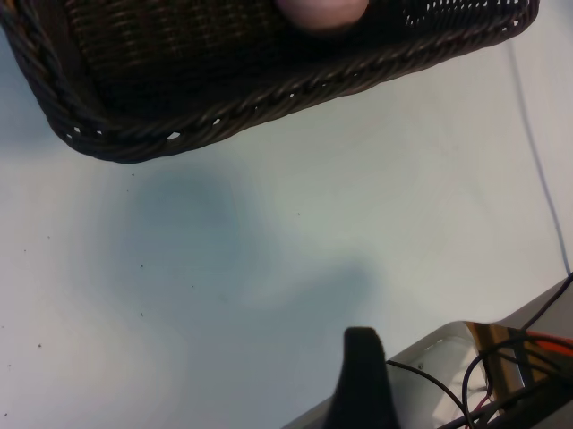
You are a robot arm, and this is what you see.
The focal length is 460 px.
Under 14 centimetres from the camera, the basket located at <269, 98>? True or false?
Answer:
false
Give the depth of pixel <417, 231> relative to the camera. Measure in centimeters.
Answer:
38.0
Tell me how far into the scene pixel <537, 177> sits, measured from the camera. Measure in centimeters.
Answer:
43.4
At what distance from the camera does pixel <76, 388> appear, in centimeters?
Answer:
27.9
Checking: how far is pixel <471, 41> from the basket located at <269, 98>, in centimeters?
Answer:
12.8
